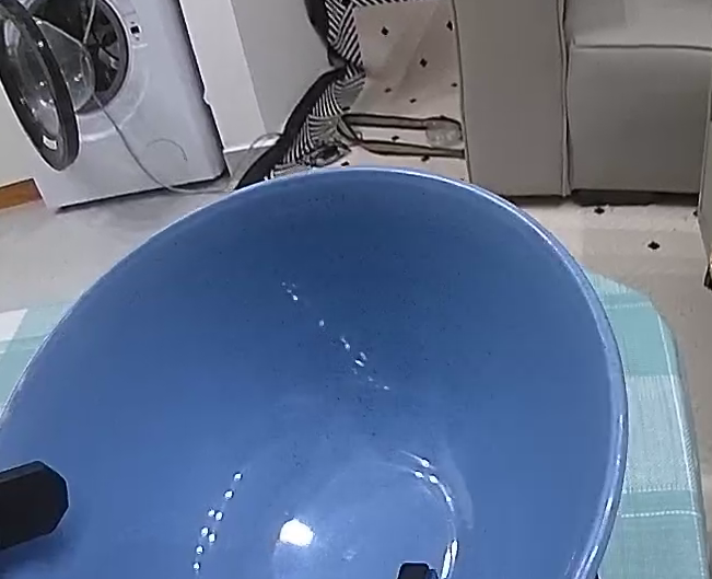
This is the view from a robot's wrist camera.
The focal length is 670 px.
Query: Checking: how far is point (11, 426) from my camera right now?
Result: 176mm.
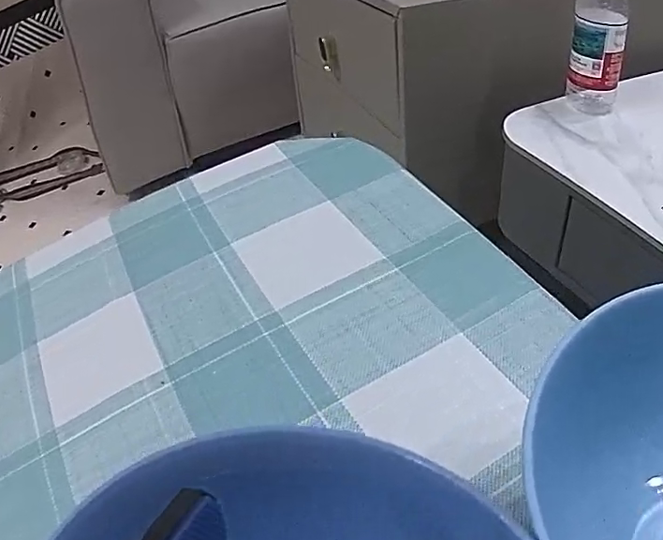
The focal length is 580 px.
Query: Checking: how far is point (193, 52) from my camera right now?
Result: 1126mm.
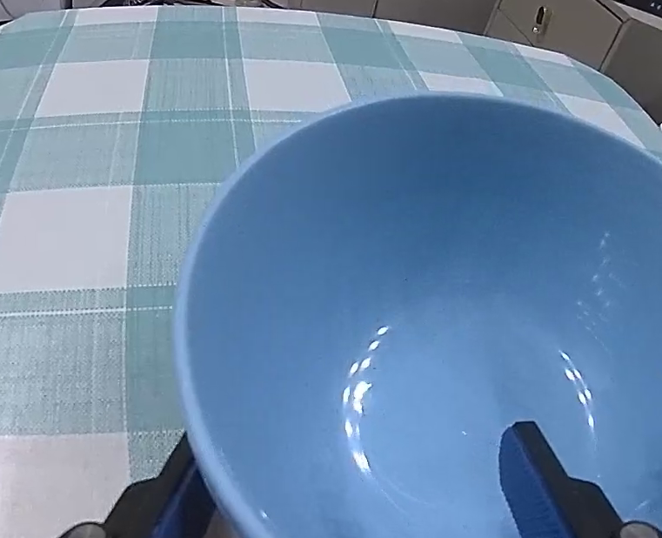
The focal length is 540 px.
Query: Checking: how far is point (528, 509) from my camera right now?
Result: 92mm.
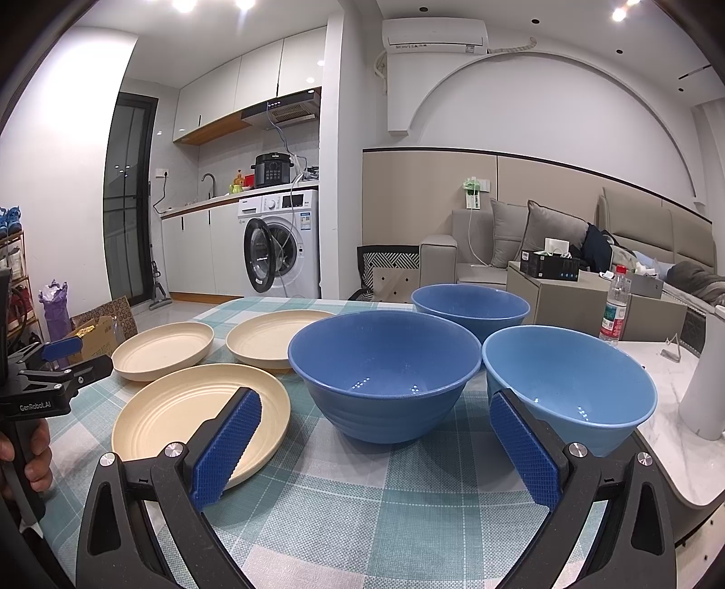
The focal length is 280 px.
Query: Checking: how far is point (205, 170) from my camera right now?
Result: 2301mm.
